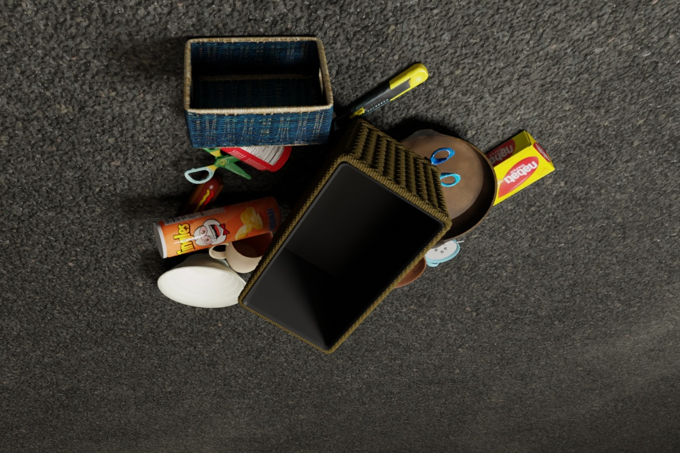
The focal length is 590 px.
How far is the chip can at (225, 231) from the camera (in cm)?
101.5
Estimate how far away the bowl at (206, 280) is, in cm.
117.4
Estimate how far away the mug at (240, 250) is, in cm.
110.1
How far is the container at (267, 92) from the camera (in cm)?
79.0
